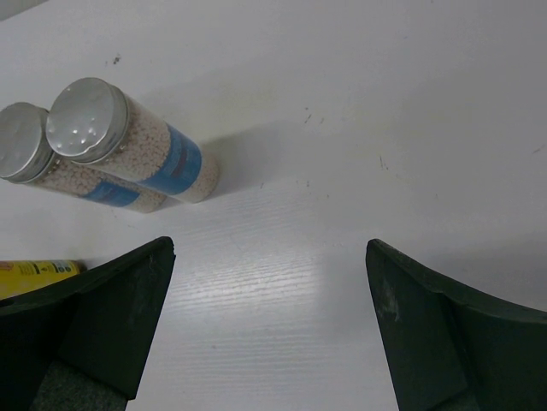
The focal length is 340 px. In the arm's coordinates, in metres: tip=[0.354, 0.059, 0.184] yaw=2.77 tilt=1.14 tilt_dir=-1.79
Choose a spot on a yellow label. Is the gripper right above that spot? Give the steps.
Yellow label: pixel (21, 277)
Spot straight below the gripper: (332, 267)
Offset right in the image ≈ -0.271 m
Offset up in the image ≈ -0.012 m
Image right, in the arm's axes = (cos(yaw), sin(yaw)) = (cos(2.77), sin(2.77)) = (-0.932, 0.363)
Image up, in the arm's axes = (-sin(yaw), cos(yaw)) = (-0.363, -0.932)
Move = offset right × image right + offset up × image up = -0.271 × (-0.932, 0.363) + (-0.012) × (-0.363, -0.932) = (0.257, -0.087) m
New position = tip + move = (0.354, 0.059) + (0.257, -0.087) = (0.611, -0.028) m
Distance to move = √(0.257² + (-0.087)²) = 0.271 m
Lined up (within 0.02 m)? 0.271 ≥ 0.02, so no
